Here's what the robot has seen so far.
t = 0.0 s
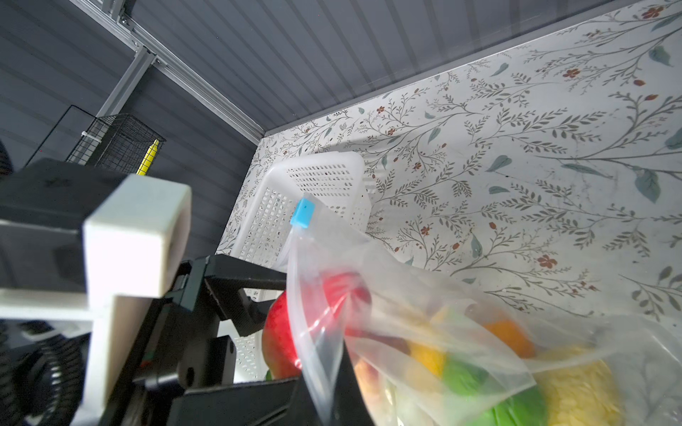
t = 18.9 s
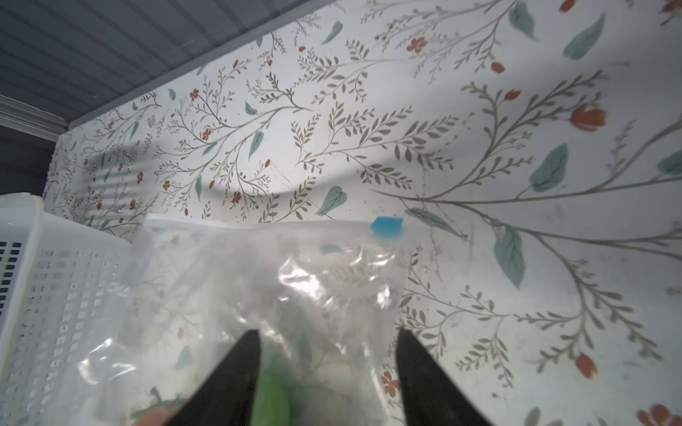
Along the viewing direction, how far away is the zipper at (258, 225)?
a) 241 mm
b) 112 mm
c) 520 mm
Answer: a
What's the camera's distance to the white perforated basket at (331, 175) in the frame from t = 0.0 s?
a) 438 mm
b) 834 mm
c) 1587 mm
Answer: a
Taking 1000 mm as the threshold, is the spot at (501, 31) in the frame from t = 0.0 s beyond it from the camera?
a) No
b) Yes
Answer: a
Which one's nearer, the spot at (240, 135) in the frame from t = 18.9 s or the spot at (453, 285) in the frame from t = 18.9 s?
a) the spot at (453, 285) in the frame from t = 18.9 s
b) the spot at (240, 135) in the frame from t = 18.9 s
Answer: a
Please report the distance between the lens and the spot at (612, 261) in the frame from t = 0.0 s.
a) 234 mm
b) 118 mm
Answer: a
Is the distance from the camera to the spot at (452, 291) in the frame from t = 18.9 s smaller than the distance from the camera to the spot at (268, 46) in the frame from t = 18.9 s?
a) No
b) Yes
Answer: b
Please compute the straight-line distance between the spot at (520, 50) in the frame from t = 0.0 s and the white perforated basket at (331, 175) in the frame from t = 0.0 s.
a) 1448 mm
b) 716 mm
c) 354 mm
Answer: c
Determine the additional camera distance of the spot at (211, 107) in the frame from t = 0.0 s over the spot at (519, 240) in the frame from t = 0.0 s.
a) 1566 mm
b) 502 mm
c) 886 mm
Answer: b
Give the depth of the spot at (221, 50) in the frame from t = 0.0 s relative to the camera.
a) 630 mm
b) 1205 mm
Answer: a
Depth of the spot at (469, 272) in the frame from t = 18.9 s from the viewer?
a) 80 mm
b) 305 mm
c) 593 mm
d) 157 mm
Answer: d
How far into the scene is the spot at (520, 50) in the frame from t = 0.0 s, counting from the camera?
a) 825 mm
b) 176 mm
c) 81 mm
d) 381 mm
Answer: d
